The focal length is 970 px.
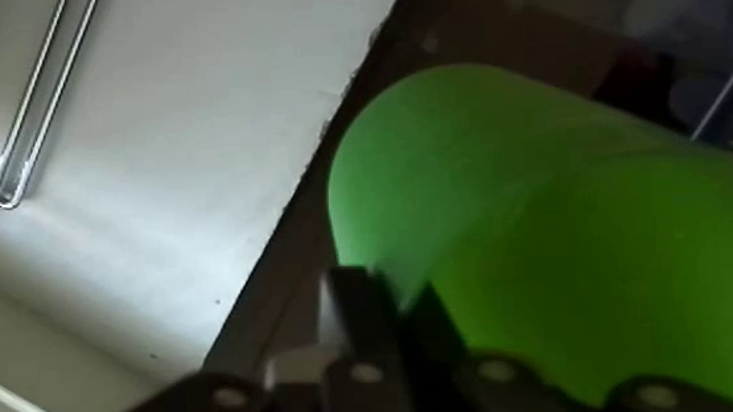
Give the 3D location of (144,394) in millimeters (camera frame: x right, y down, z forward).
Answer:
(-134, 114, 570)

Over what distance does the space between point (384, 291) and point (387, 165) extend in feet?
0.121

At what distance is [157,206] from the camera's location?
546mm

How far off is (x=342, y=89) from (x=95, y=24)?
13.7 centimetres

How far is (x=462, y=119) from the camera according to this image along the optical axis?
190 millimetres

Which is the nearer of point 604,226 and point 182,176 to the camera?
point 604,226

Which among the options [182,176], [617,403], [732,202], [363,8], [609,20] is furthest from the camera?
[609,20]

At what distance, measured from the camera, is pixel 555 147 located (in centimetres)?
17.0

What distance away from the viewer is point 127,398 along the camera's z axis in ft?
1.830

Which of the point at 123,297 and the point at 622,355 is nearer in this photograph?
the point at 622,355

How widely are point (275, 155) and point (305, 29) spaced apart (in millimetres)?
71

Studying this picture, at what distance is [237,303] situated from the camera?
1.896 feet

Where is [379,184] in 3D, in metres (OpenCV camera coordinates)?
(0.002, -0.004, 0.187)

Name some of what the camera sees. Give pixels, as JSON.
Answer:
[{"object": "green cup", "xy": [583, 238]}]

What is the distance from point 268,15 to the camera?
501mm

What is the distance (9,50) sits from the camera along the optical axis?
517 mm

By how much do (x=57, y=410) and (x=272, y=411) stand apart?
436mm

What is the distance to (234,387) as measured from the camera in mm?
120
